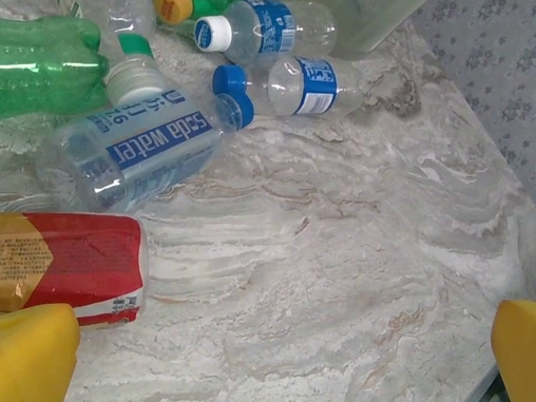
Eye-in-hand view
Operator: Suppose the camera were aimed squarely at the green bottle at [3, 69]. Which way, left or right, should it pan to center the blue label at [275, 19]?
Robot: right
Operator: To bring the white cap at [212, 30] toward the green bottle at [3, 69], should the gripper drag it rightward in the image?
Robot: no
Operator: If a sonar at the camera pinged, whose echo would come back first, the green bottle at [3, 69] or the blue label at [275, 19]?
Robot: the green bottle
